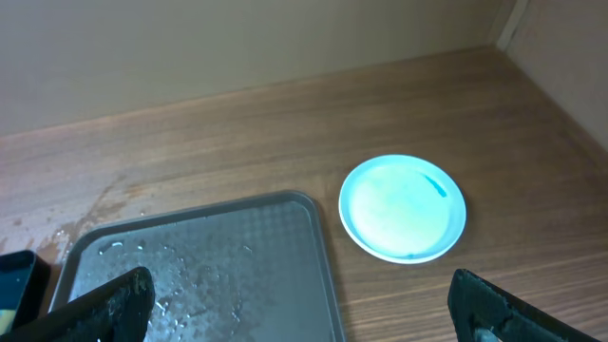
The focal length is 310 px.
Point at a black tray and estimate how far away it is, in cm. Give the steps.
Location: (233, 255)
Endpoints: (65, 266), (329, 266)
Size in the image = 329 - 65 = 264 px
Actual size ~ 41.7 cm
Depth = focal length * actual size / size in the image = 310 * 41.7 / 264 = 49.0 cm
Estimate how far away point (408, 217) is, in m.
0.480
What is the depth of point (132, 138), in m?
0.657
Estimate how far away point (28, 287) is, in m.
0.438
